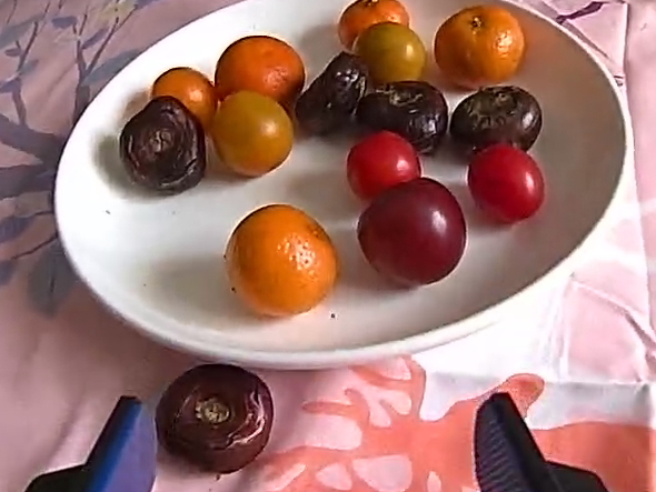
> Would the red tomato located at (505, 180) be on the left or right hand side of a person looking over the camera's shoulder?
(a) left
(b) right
(b) right
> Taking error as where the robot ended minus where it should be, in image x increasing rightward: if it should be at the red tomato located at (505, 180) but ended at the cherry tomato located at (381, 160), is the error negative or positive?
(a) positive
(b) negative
(b) negative
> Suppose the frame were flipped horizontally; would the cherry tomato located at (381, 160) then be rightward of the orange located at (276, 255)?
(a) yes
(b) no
(b) no
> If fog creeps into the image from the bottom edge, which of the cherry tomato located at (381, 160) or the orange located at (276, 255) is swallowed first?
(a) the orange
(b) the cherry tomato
(a) the orange
